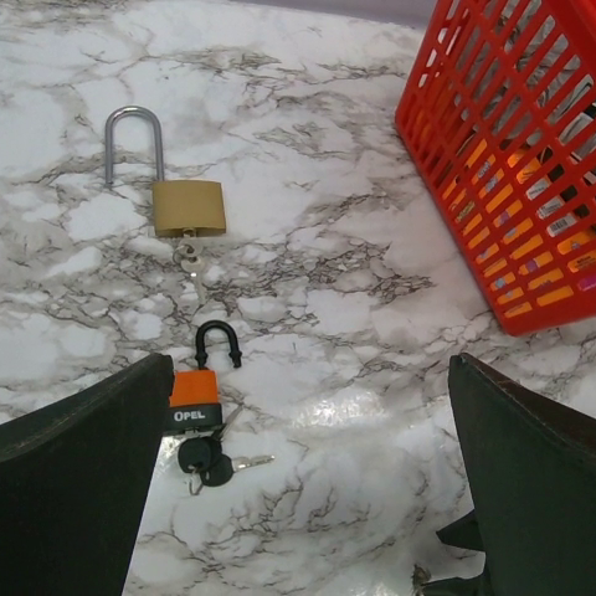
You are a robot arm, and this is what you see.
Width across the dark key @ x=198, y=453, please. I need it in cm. 3.0
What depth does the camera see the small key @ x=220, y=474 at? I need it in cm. 34.7
